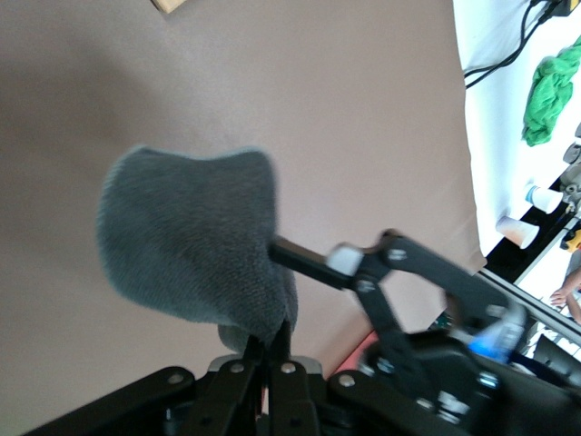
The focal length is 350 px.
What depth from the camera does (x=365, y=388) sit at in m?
0.107

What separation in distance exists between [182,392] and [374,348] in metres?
0.098

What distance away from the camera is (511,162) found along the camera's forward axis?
876mm

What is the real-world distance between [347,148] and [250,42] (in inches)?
8.35

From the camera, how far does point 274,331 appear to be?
0.134 m

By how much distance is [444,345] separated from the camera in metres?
0.167

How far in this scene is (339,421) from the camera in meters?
0.107

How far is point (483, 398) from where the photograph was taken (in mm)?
159

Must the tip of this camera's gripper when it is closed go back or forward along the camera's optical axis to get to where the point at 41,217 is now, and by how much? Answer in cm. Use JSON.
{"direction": "forward", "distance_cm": 15.6}

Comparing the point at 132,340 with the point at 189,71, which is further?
the point at 132,340

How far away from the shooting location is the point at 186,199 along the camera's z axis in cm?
14.2

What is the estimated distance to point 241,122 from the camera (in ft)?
1.291

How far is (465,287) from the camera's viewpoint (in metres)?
0.178

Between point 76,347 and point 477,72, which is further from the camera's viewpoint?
point 477,72

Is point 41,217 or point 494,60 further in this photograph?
point 494,60

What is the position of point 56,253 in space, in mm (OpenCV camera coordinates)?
(-232, 31, 342)

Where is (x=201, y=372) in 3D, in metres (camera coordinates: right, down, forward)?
(-0.142, 0.235, 0.545)

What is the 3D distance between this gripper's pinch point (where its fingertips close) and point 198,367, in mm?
427

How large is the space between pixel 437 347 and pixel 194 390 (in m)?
0.114

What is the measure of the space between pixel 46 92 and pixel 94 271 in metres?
0.182

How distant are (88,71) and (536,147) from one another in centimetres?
103.6

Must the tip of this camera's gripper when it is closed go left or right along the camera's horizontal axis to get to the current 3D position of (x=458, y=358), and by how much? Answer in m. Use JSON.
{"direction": "right", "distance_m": 0.087}

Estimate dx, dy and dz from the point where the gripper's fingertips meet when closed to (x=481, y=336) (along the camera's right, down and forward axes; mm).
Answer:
(107, -4, 14)

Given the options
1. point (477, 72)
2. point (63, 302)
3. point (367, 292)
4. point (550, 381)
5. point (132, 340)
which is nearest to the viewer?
point (367, 292)

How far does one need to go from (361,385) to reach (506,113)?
81.9 cm

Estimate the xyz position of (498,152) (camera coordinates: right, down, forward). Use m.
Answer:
(0.477, -0.162, 0.810)

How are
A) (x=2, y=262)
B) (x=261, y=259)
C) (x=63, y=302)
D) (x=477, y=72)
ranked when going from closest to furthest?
(x=261, y=259) → (x=2, y=262) → (x=63, y=302) → (x=477, y=72)
